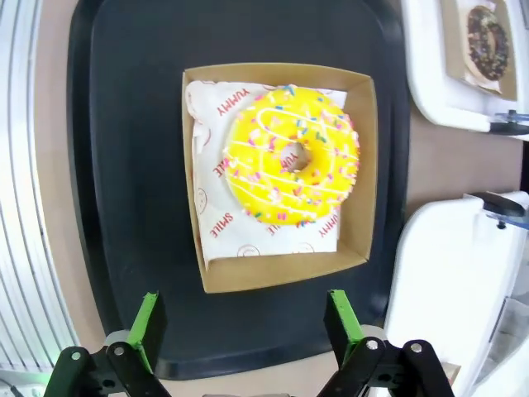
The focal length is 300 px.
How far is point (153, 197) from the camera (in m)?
0.203
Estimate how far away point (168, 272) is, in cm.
21.7
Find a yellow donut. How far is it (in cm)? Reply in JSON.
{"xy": [291, 115], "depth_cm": 17.6}
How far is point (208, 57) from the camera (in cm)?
19.1
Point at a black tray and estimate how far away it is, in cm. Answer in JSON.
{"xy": [133, 47], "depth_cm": 17.5}
